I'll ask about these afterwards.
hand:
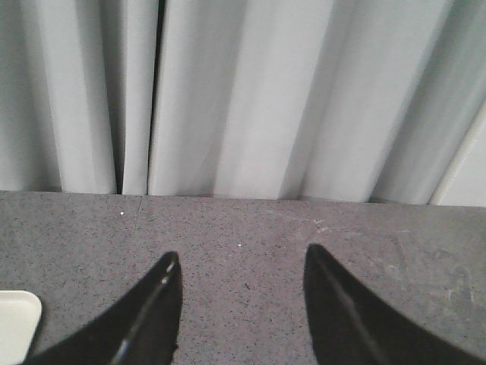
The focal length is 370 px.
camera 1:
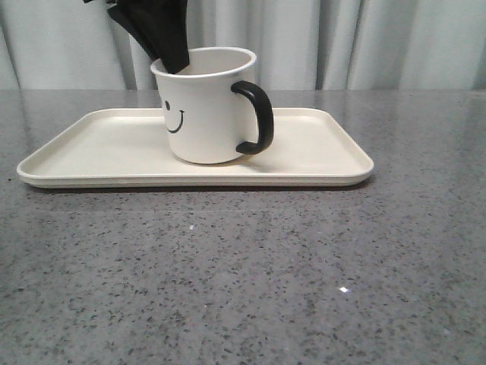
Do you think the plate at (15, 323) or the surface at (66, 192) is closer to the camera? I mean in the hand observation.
Of the surface at (66, 192) and the plate at (15, 323), the one nearer the lens is the plate at (15, 323).

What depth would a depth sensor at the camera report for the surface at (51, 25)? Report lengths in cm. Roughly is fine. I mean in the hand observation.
Judging by eye, the surface at (51, 25) is 48 cm from the camera.

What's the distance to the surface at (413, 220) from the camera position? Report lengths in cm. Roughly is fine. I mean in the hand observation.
Seen from the camera, the surface at (413, 220) lies at a depth of 69 cm.

